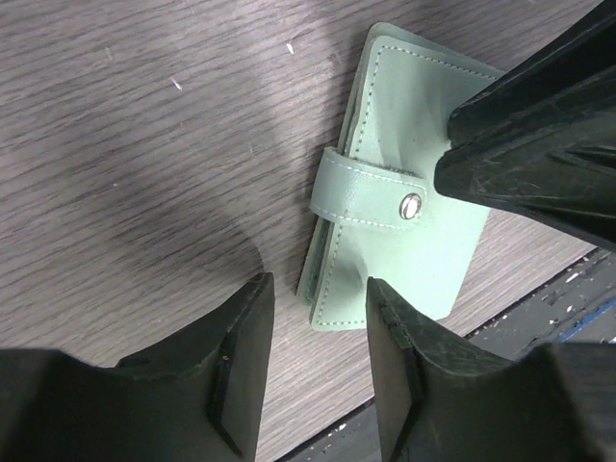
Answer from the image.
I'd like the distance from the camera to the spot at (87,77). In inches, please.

Approximately 4.2 inches

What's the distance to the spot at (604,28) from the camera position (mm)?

Approximately 103 millimetres

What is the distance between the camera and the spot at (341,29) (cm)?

Approximately 12.7 centimetres

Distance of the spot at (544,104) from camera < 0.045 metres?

No

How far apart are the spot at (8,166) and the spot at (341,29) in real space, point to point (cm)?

Approximately 9.9 centimetres

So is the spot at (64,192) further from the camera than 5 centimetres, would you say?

Yes

